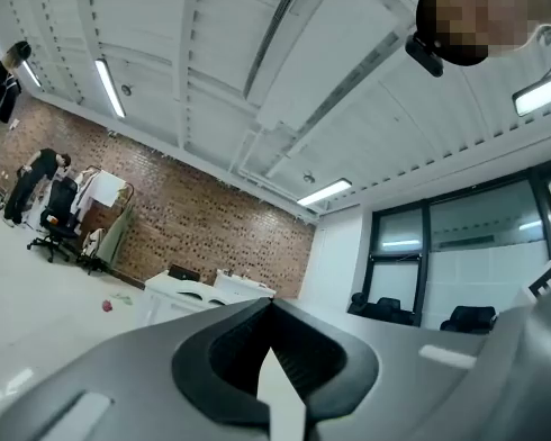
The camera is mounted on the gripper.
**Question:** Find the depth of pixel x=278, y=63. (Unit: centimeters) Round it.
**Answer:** 115 centimeters

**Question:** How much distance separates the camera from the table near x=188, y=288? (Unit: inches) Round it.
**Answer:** 36 inches

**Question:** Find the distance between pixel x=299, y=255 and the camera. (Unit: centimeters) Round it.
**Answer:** 367 centimeters

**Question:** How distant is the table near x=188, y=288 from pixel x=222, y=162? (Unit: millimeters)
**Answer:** 2946 millimeters

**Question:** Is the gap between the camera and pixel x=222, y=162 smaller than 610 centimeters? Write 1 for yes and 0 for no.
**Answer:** 1

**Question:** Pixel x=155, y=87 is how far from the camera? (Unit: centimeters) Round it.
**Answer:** 180 centimeters

